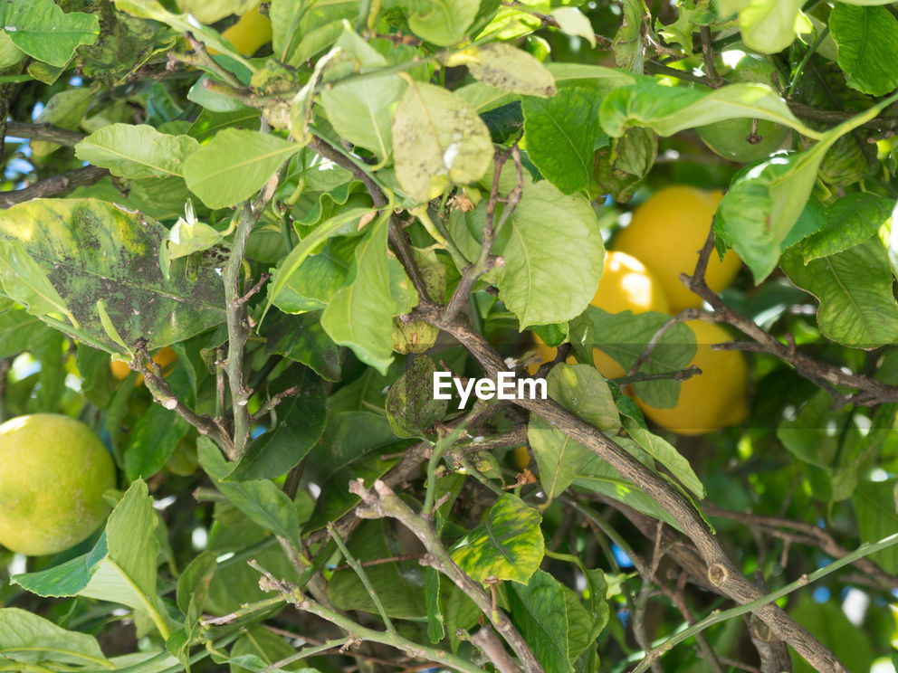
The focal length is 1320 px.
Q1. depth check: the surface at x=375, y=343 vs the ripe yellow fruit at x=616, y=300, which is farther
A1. It would be the ripe yellow fruit at x=616, y=300.

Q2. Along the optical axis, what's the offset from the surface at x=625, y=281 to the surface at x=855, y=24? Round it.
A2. Roughly -8 in.

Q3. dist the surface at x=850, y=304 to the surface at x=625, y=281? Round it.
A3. My estimate is 7 in.

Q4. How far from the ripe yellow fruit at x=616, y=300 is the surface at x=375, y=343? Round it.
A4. Looks like 12 in.

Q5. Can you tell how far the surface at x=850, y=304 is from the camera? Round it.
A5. Around 25 in.

